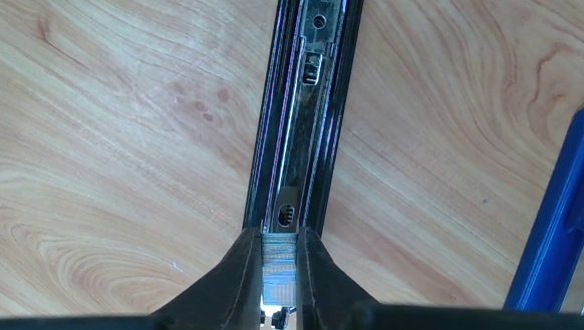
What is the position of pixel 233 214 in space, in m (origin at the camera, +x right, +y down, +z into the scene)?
(-0.027, 0.023, 0.196)

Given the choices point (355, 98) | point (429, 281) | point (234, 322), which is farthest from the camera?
point (429, 281)

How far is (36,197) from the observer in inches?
7.71

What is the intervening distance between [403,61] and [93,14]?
127 millimetres

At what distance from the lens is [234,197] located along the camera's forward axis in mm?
194

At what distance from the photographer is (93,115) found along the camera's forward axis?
185 millimetres

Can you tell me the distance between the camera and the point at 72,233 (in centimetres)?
20.0

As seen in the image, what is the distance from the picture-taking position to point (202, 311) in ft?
0.251

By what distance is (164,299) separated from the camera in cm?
20.9

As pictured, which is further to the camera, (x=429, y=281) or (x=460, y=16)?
(x=429, y=281)

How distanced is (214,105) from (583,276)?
0.549 ft

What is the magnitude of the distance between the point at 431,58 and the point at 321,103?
0.180 ft

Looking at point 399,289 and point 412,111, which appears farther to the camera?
point 399,289

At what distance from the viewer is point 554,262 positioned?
188mm

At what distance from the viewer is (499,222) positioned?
0.195m

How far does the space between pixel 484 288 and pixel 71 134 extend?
0.203 m

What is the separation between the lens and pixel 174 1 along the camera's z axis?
173mm

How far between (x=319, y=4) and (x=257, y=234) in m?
0.079

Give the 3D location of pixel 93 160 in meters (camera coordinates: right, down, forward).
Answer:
(-0.089, -0.002, 0.191)

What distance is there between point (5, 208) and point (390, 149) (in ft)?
0.593

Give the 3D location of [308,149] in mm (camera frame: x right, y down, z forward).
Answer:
(6, -5, 158)

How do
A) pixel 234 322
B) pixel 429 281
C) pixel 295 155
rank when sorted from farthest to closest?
1. pixel 429 281
2. pixel 295 155
3. pixel 234 322
